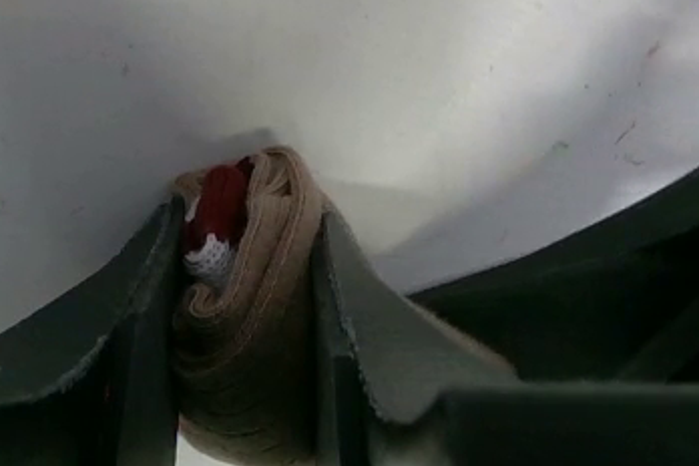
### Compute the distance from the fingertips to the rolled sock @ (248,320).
3.1 cm

